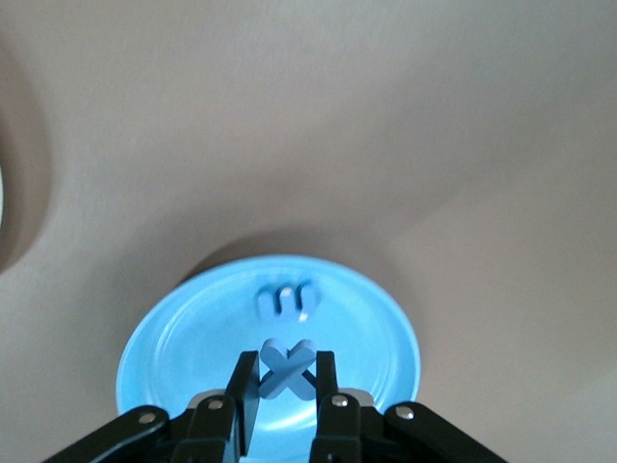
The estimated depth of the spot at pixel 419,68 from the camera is 0.22 m.
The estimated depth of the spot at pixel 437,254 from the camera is 0.26 m.
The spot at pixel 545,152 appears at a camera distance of 0.24 m.
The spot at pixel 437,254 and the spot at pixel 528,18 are 0.15 m apart.
